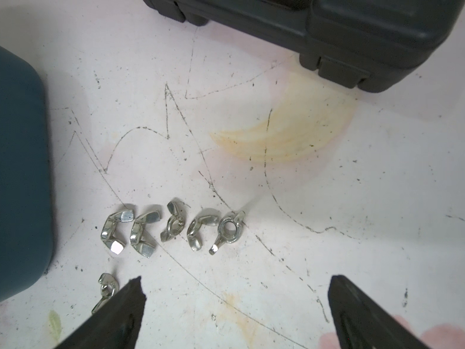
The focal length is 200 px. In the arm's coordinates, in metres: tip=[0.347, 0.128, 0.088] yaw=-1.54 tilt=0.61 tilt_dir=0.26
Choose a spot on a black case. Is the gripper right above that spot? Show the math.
Black case: pixel (354, 30)
Spot straight below the gripper: (250, 250)
Offset right in the image ≈ 0.063 m
Offset up in the image ≈ 0.126 m
Image right, in the arm's axes = (cos(yaw), sin(yaw)) = (cos(-1.54), sin(-1.54)) = (0.031, -1.000)
Image up, in the arm's axes = (-sin(yaw), cos(yaw)) = (1.000, 0.031)
Move = offset right × image right + offset up × image up = 0.063 × (0.031, -1.000) + 0.126 × (1.000, 0.031) = (0.128, -0.059) m
Target = tip + move = (0.347, 0.128) + (0.128, -0.059) = (0.475, 0.069) m
Distance to move = √(0.128² + (-0.059)²) = 0.141 m
Lined up (within 0.02 m)? 0.141 ≥ 0.02, so no
